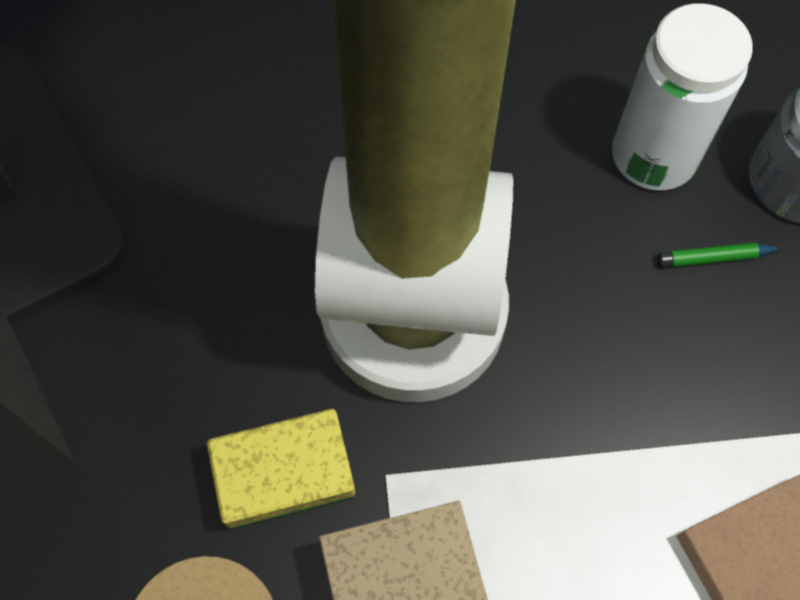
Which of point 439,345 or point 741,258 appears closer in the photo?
point 439,345

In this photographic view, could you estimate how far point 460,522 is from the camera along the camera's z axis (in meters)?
0.62

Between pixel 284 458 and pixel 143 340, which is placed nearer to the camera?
pixel 284 458

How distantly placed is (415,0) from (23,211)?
1.531 feet

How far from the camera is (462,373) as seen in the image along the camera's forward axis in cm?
66.4

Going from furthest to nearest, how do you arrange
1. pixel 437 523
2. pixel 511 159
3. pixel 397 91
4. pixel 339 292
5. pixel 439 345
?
pixel 511 159 > pixel 439 345 > pixel 437 523 > pixel 339 292 > pixel 397 91

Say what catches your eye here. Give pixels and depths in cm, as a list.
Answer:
- marker (713,254): 72.1 cm

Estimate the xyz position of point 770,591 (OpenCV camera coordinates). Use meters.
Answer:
(0.226, 0.178, 0.617)

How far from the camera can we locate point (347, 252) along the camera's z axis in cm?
56.5

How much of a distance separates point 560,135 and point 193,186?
0.28 metres

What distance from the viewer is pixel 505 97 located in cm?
78.6

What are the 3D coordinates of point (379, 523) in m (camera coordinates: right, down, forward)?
(-0.013, 0.138, 0.622)

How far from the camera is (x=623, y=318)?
0.71 meters

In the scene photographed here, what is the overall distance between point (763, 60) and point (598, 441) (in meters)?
0.34

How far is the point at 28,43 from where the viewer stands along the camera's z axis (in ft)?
2.65

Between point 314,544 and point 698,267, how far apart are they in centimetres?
33.5

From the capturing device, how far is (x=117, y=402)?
2.266 ft

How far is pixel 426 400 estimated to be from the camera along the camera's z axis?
68.5cm
